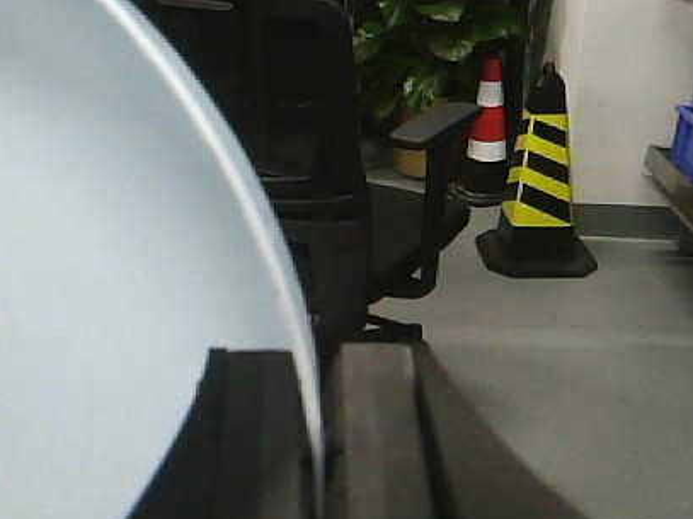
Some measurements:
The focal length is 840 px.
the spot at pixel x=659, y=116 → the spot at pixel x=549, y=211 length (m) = 0.450
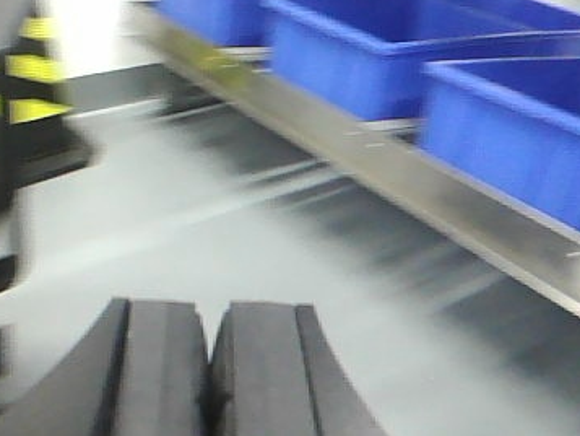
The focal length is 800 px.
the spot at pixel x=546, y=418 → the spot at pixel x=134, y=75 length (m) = 1.479
